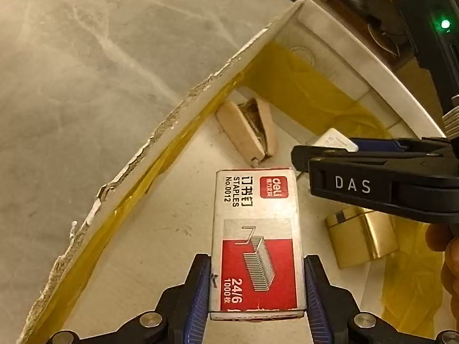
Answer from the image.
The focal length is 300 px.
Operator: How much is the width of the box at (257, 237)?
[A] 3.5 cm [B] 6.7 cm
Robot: A
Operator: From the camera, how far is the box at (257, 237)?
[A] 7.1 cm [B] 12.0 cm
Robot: B
